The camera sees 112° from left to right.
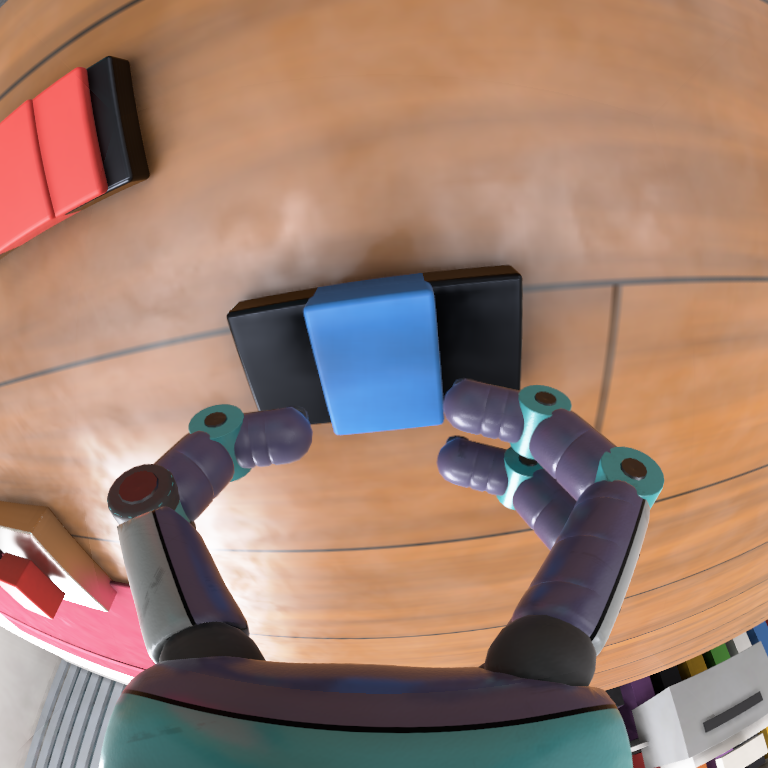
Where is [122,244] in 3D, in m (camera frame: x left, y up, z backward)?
(0.102, 0.054, -0.123)

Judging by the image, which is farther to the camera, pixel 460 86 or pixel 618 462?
pixel 460 86

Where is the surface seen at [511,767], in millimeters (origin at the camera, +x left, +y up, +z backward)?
(-12, -36, -23)

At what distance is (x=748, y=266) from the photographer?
0.390 feet

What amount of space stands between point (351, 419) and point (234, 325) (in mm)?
52

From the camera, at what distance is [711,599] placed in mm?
304

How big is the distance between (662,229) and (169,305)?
19.4 centimetres

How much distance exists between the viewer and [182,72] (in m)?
0.09

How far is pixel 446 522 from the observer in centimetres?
19.9

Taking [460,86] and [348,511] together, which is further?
[348,511]

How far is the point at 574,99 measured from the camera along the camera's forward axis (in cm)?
9.6

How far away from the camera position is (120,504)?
0.07m

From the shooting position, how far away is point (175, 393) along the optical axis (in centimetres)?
15.9

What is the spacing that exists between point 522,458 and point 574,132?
10.7cm

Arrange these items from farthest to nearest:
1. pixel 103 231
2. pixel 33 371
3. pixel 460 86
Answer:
1. pixel 33 371
2. pixel 103 231
3. pixel 460 86

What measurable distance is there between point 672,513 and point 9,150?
0.39m

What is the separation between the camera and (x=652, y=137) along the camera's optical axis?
0.10 m

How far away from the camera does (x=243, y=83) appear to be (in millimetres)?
96

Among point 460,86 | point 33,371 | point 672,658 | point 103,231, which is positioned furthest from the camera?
point 672,658

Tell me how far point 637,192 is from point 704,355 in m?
0.09

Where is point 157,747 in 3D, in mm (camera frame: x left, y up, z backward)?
(24, -38, -24)

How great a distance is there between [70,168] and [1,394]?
171 mm

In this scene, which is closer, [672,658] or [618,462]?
[618,462]
